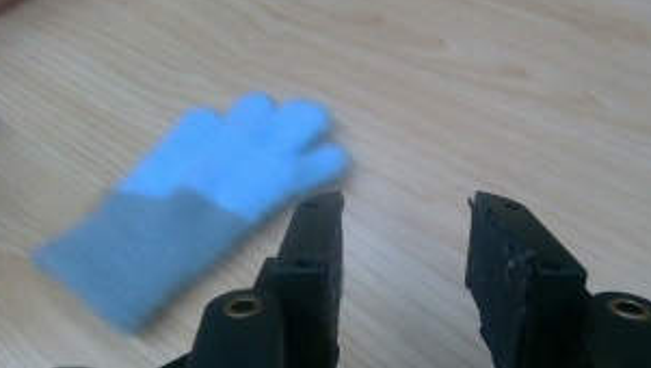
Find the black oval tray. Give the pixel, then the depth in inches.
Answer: I can't tell, because I don't see any black oval tray.
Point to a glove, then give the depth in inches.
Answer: <195, 206>, 7.7 inches
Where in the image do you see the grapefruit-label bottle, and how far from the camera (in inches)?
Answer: I'd need a view that shows the grapefruit-label bottle, and this one doesn't.
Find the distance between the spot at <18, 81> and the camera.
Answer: Somewhere near 11.1 inches.
